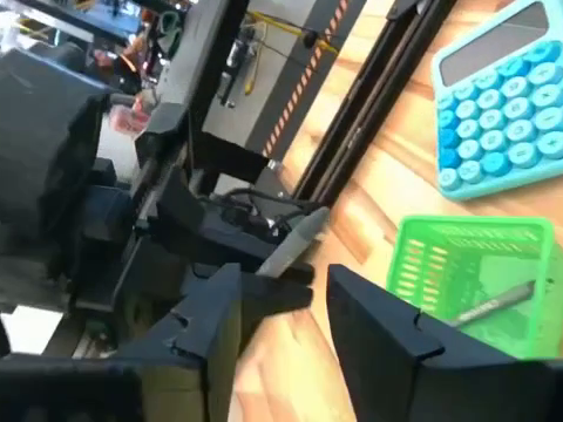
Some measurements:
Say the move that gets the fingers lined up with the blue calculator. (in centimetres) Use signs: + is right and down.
[19.0, -3.9]

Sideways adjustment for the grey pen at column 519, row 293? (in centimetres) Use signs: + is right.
18.0

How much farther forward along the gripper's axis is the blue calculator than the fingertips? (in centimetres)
21.0

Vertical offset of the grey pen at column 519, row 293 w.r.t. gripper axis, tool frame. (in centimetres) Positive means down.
9.1

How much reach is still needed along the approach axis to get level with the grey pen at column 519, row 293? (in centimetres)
13.6

